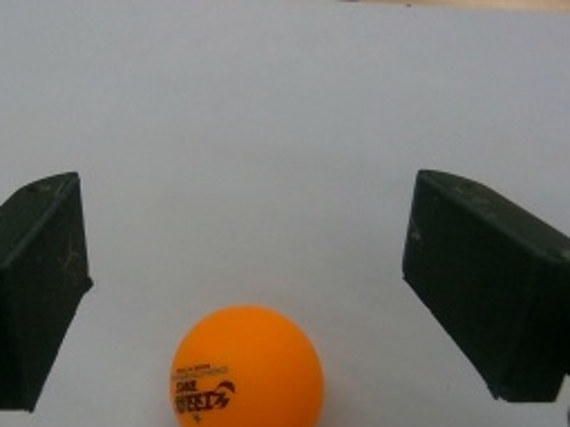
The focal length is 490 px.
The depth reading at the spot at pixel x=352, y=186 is 191 millimeters.
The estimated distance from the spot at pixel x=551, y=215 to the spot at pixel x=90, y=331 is 161 millimeters.
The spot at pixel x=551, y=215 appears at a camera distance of 180 millimeters.
